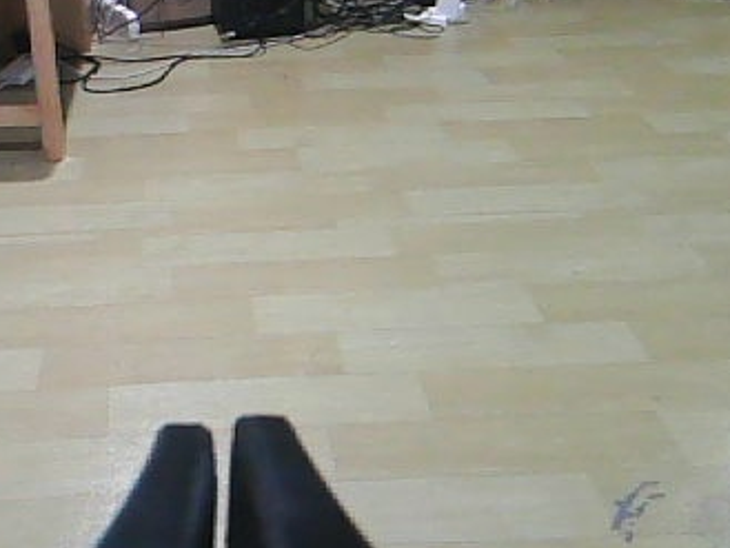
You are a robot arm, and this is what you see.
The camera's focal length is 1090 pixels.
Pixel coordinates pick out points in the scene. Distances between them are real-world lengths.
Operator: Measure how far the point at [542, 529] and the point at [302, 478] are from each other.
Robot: 1.39 m
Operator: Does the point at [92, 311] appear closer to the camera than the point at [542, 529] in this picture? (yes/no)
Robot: No
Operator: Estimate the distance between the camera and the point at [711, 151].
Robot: 2.51 m
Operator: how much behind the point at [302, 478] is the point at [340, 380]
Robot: 1.60 m
